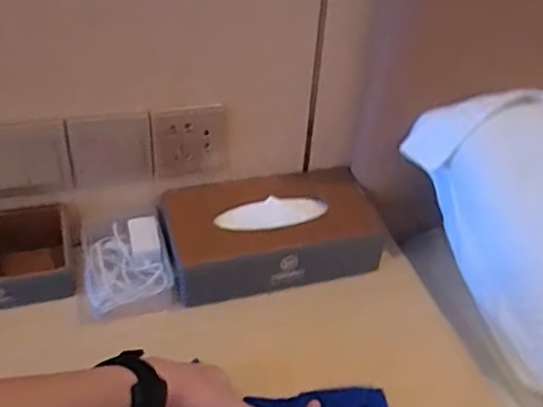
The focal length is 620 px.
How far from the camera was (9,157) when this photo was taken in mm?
654

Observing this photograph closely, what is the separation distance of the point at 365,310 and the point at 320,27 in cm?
31.5

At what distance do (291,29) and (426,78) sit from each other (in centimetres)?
17.0

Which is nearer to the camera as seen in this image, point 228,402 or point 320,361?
point 228,402

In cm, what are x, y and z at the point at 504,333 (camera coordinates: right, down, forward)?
(25.7, 14.3, 68.6)

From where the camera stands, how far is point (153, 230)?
0.722 m

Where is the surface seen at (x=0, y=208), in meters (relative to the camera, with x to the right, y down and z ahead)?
(-0.300, 0.005, 0.685)

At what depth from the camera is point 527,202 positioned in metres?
0.681

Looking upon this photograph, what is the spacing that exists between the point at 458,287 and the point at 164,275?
0.441m

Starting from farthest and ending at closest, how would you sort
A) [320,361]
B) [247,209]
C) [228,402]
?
[247,209] > [320,361] > [228,402]

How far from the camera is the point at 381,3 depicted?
0.662 m

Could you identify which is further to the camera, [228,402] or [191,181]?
[191,181]

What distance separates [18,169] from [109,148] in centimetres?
9.8

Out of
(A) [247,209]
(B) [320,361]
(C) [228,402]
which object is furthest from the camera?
(A) [247,209]

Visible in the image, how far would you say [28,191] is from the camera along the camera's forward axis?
0.675 m

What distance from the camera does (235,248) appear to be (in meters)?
0.680

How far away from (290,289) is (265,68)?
0.256m

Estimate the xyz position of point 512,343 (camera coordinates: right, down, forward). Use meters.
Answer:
(0.264, 0.152, 0.682)

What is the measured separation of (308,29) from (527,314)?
39.5cm

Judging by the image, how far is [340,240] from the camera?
0.693 m

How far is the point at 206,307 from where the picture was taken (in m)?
0.689

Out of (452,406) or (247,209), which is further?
(247,209)

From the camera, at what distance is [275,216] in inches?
28.13
